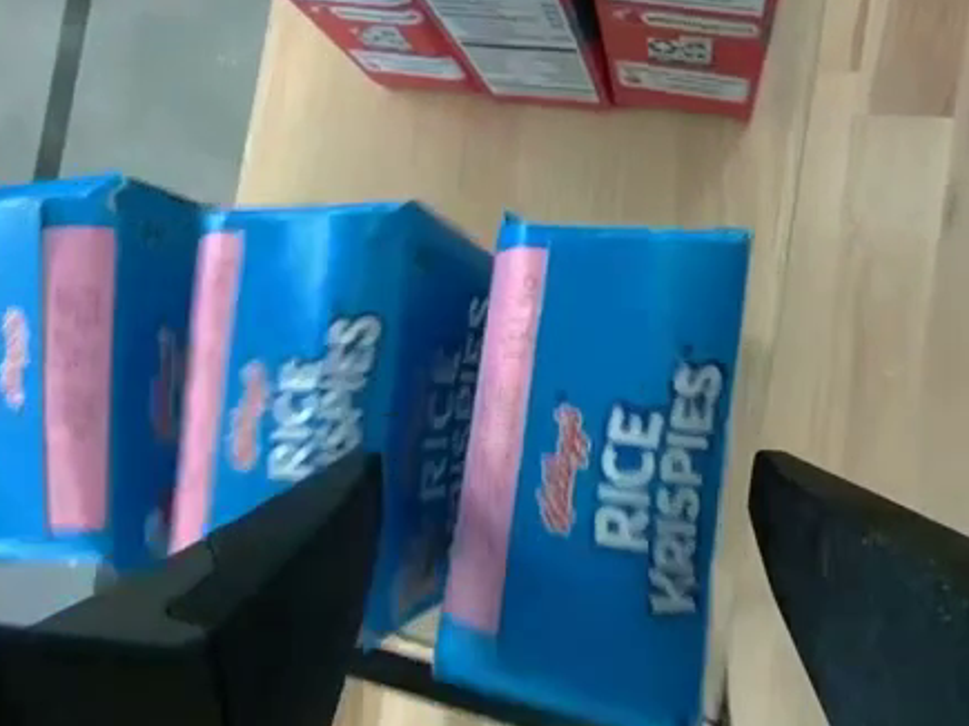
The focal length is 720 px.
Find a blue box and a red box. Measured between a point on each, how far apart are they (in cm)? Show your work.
Blue box: at (339, 290), depth ≈ 11.4 cm
Red box: at (687, 5), depth ≈ 16.4 cm
Difference in the image plane ≈ 9.7 cm
Depth difference = 16.4 - 11.4 = 5.0 cm
Total distance = sqrt(difference in the image plane^2 + depth difference^2) = sqrt(9.7^2 + 5.0^2) = 10.9 cm
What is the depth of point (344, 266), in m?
0.12
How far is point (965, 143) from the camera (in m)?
0.33
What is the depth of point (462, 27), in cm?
19.3
